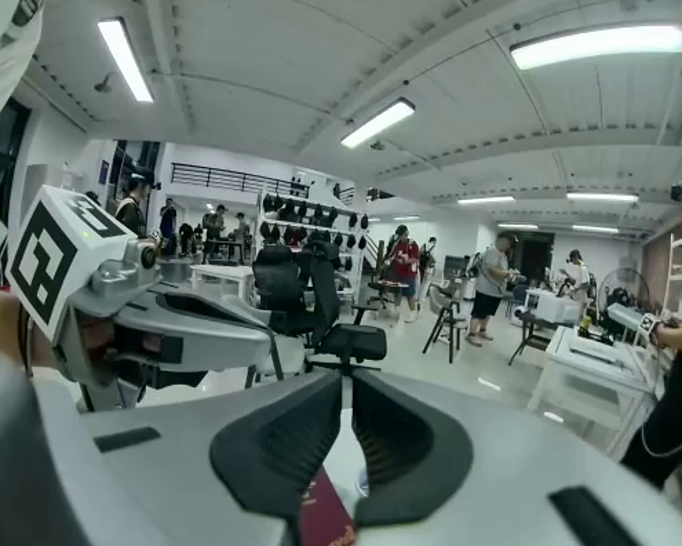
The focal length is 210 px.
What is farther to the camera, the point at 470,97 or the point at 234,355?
the point at 470,97

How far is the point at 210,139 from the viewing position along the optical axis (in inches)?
112.28

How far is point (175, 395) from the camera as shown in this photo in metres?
1.191

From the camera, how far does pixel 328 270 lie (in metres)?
1.734

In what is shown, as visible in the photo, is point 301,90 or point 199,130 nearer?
point 301,90

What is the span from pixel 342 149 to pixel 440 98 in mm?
2024

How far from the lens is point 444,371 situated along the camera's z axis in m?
1.930

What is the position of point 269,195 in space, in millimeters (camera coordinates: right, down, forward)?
(-1087, -1174, 2944)

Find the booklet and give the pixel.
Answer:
[320, 519]

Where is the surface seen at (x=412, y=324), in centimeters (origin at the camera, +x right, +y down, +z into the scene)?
(119.8, 87.1, 331.8)

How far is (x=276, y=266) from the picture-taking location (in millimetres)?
2159

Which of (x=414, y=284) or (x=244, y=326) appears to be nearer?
(x=244, y=326)

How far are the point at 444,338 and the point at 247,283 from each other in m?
2.709

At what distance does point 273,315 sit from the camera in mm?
1467

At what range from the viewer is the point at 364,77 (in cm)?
160.6

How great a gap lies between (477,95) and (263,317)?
287.5cm

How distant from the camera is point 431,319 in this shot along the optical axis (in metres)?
3.675

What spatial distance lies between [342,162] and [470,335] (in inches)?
157.73
